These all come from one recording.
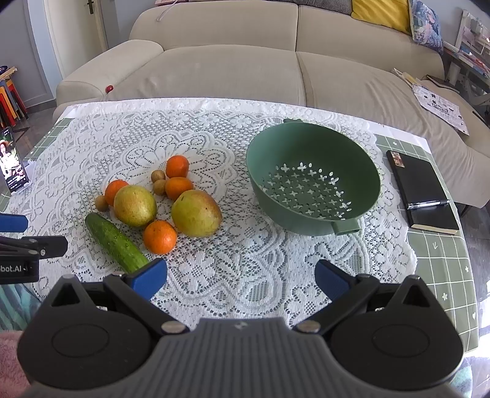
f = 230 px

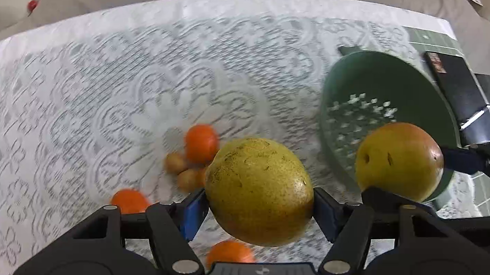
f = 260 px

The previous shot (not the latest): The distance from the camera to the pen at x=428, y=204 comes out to 33.7 cm.
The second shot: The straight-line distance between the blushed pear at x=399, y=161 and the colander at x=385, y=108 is 23.6 cm.
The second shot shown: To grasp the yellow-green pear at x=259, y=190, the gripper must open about 5.3 cm.
